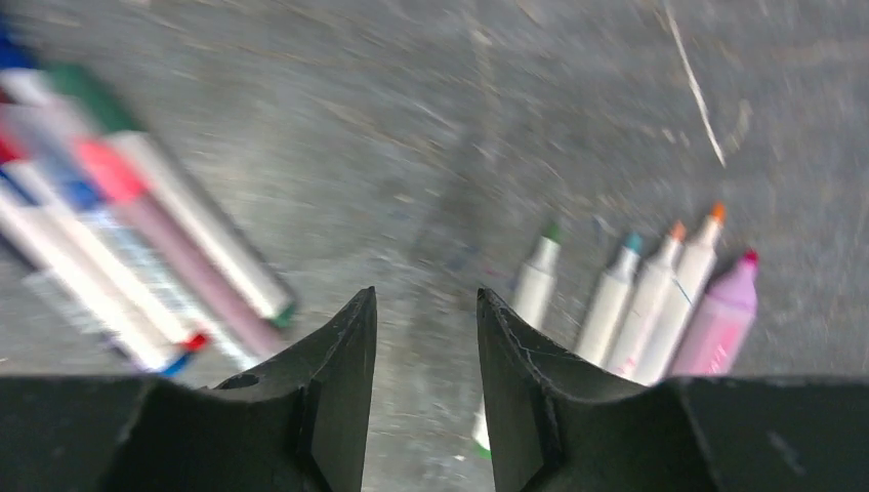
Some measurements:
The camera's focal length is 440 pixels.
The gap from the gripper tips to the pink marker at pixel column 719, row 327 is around fourteen centimetres.
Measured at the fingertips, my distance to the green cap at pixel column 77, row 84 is fifteen centimetres.
